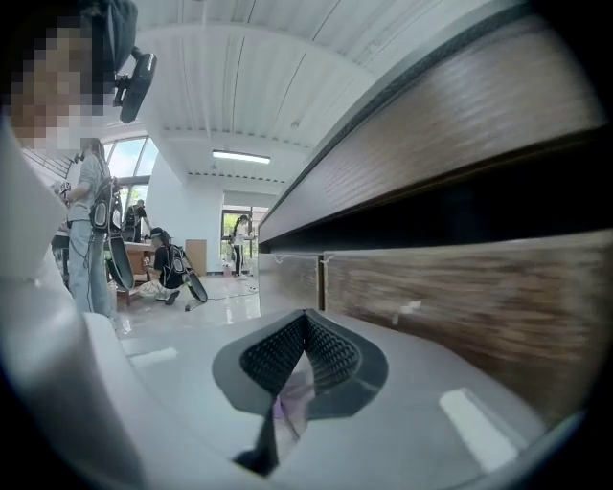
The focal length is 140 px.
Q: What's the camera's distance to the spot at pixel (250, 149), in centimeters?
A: approximately 287.5 centimeters
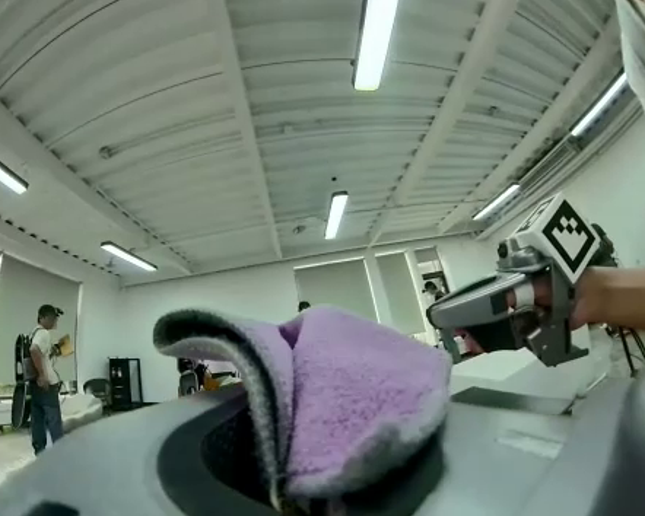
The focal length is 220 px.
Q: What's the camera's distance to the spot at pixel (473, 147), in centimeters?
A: approximately 262.0 centimeters
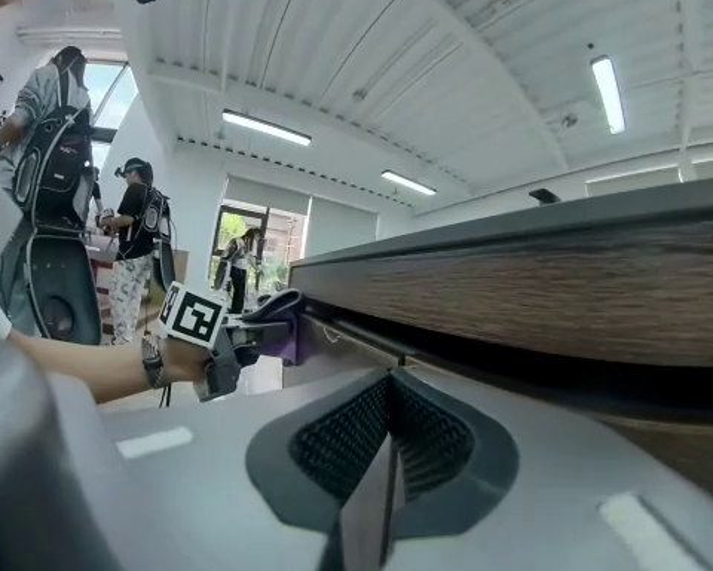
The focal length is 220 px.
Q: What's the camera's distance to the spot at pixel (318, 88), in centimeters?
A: approximately 204.2 centimeters
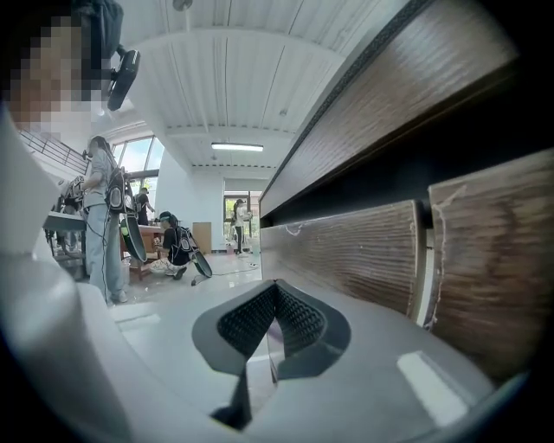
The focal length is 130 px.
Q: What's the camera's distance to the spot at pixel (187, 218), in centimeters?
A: approximately 383.1 centimeters
